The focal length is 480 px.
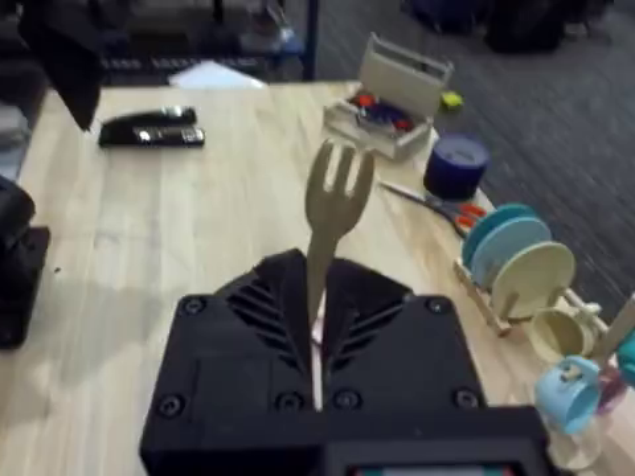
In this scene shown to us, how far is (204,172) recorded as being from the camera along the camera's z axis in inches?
32.23

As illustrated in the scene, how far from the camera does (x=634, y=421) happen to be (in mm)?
555

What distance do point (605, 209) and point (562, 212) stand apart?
23.4cm

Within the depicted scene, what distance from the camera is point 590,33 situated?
13.706ft

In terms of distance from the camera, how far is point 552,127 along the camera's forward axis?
2921 millimetres

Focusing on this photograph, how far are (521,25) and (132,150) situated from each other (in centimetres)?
354.9

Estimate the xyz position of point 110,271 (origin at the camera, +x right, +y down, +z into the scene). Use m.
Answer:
(-0.275, 0.045, 0.641)

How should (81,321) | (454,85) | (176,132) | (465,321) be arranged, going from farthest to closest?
1. (454,85)
2. (176,132)
3. (465,321)
4. (81,321)

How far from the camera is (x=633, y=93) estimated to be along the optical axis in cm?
337.3

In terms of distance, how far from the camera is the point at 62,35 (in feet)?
1.206

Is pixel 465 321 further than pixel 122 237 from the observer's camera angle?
No

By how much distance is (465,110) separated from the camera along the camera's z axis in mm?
2979

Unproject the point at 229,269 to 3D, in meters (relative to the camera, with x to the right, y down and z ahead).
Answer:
(-0.121, 0.043, 0.666)

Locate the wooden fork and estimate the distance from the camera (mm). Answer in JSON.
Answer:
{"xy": [332, 213], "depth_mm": 197}

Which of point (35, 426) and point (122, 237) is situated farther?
point (122, 237)

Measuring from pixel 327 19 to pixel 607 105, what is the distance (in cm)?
214.1

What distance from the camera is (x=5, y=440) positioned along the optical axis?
0.474m

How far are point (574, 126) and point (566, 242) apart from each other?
114.7cm
